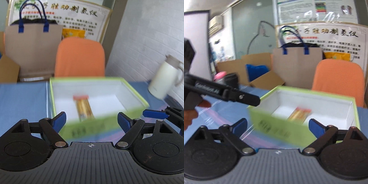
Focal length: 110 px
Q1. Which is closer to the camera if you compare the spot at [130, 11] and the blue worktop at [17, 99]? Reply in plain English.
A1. The blue worktop at [17, 99].

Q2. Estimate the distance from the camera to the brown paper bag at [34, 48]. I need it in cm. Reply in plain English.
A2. 62.3 cm, roughly.

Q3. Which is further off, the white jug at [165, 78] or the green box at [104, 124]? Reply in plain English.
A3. That's the white jug.

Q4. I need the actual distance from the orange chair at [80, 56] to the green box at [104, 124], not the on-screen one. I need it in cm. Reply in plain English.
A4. Roughly 54.3 cm in a straight line.

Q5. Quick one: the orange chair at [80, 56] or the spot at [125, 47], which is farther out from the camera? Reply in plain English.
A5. Farther: the spot at [125, 47]

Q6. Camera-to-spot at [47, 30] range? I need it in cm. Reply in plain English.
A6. The depth is 60.4 cm.

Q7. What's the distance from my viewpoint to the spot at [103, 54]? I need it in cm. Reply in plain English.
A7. Depth: 77.2 cm.

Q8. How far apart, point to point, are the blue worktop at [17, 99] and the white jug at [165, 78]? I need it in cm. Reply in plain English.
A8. approx 71.9 cm

